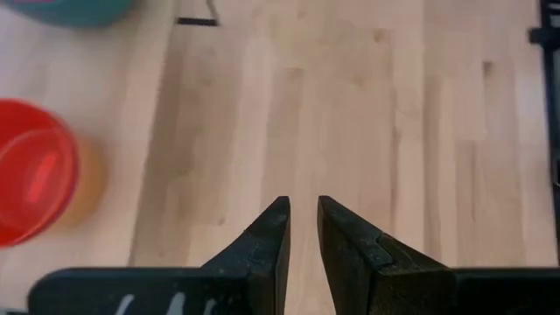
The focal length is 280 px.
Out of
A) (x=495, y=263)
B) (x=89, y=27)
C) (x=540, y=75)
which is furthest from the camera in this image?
(x=540, y=75)

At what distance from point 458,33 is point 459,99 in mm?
113

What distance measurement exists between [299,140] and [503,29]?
1.246ft

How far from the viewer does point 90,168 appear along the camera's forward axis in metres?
0.245

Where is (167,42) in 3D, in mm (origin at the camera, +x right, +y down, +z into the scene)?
(-121, -124, 296)

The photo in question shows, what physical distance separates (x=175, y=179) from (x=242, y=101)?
156 millimetres

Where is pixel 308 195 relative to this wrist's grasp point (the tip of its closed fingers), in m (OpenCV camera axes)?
(0.028, 0.032, 0.301)

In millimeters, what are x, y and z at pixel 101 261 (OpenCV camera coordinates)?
(-165, 92, 256)

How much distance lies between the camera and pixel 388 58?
0.448 meters

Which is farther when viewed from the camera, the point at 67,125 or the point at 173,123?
the point at 173,123

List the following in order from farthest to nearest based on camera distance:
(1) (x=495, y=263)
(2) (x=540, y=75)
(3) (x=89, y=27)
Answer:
1. (2) (x=540, y=75)
2. (1) (x=495, y=263)
3. (3) (x=89, y=27)

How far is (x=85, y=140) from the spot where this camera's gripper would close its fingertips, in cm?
25.3

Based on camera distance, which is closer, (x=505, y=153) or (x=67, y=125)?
(x=67, y=125)

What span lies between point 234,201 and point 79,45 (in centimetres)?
25.9

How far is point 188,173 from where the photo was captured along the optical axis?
16.51 inches

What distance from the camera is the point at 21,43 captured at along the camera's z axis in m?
0.295

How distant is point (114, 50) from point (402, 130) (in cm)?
38.8

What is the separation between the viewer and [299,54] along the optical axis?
45.2 cm

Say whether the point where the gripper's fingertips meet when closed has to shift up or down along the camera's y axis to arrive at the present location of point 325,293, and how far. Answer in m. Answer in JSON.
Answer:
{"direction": "down", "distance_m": 0.163}

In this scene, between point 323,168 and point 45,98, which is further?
point 323,168

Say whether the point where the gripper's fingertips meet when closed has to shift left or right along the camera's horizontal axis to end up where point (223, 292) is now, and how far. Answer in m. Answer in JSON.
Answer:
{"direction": "left", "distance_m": 0.017}

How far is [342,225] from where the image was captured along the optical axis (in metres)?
0.079

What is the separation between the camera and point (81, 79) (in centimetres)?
28.8

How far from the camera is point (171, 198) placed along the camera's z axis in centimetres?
41.3

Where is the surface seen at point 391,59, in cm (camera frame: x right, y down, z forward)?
(17.3, -15.9, 44.7)

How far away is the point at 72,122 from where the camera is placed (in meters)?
0.281

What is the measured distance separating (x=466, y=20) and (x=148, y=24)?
1.571ft
